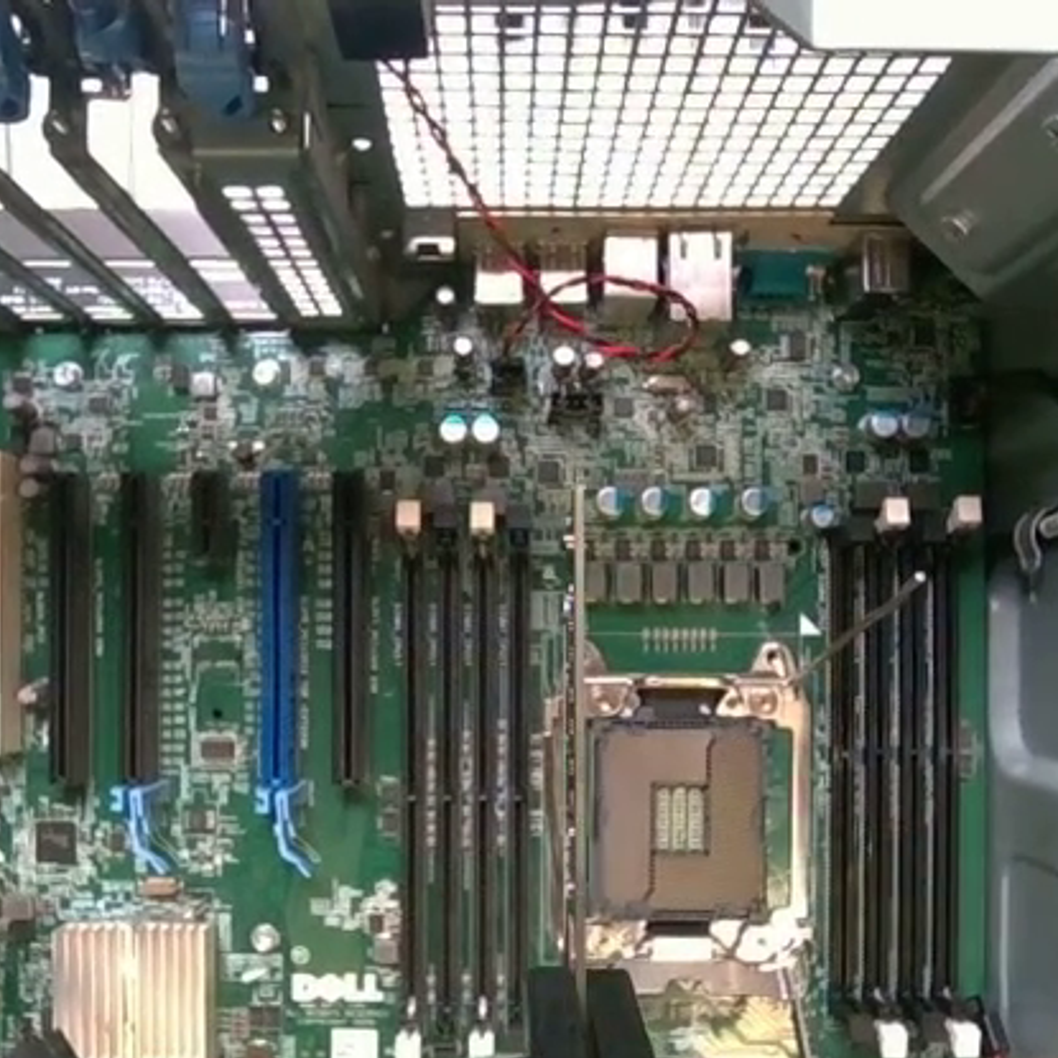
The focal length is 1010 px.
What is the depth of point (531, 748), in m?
0.294
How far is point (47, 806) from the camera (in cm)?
29.4
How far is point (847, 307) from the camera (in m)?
0.287
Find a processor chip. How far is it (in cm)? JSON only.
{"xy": [681, 789], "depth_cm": 29.3}
